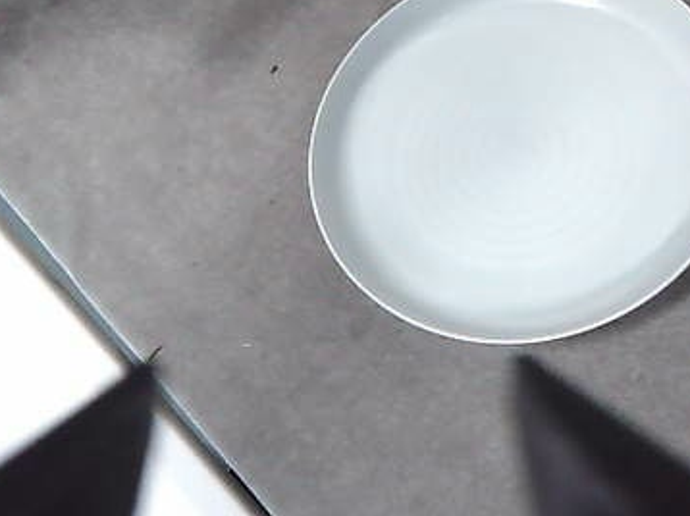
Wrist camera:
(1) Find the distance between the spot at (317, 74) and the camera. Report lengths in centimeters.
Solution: 44.5 cm.
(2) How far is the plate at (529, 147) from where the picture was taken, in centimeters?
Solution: 38.7 cm.
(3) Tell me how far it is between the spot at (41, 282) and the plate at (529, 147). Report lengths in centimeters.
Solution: 26.4 cm.
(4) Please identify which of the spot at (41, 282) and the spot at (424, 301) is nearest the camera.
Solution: The spot at (424, 301).
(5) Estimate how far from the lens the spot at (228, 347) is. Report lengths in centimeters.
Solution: 41.2 cm.
